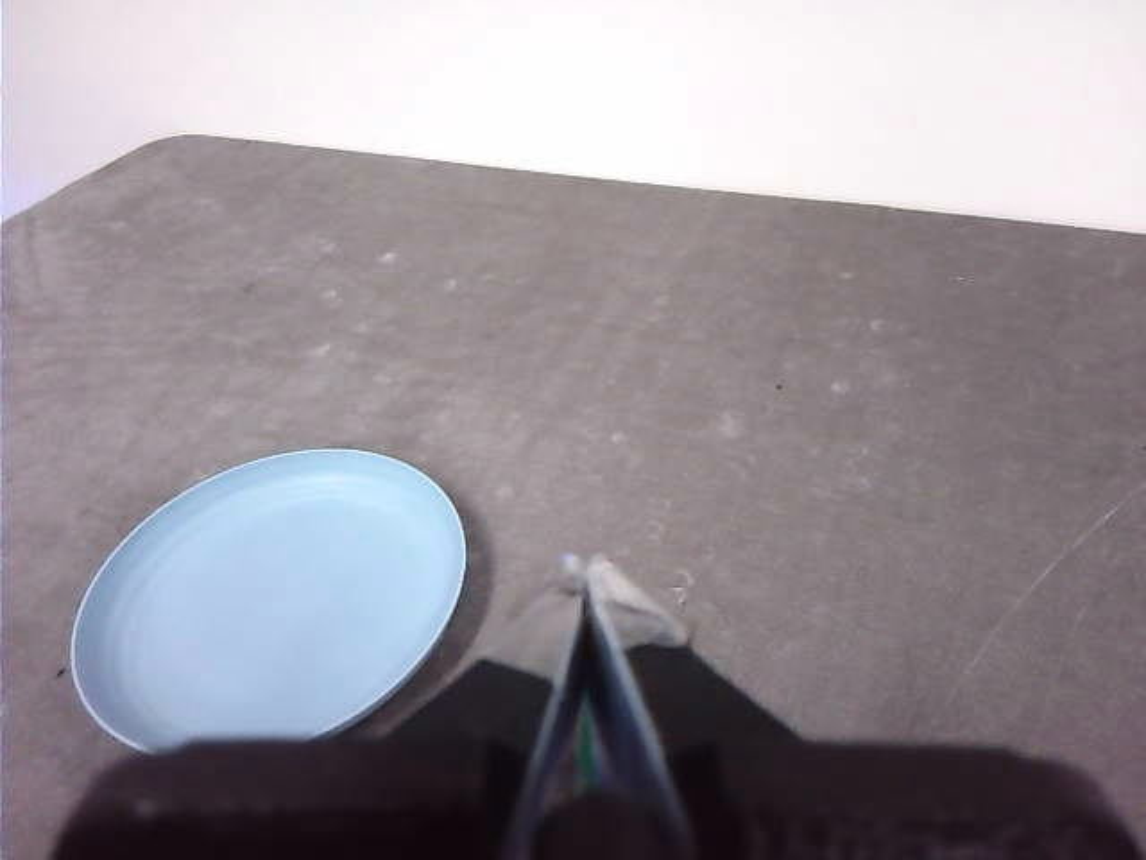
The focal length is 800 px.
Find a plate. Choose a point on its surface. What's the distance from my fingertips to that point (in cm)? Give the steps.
Where the fingertips would meet: at (586, 583), depth ≈ 13.4 cm
Plate: at (289, 590), depth ≈ 44.5 cm
Forward = object depth - fingertip depth = 44.5 - 13.4 = 31.1 cm
Right of the fingertips ≈ -16.4 cm
Down from the fingertips ≈ 6.4 cm
Total distance = √(forward² + right² + down²) = √(31.1² + (-16.4)² + 6.4²) = 35.7 cm
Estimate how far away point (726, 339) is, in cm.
60.9
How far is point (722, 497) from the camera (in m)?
0.49
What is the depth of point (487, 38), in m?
0.78
